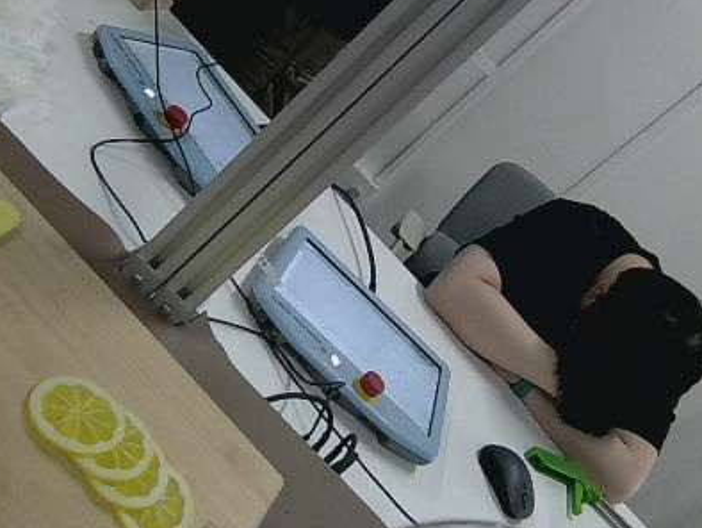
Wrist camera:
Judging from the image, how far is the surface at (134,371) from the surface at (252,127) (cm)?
Somewhere around 66.3 cm.
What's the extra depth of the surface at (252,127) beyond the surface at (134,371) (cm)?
Close to 60.7 cm.
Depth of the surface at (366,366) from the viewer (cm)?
That's 99.8 cm.
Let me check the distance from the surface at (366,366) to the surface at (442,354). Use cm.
Roughly 27.5 cm in a straight line.
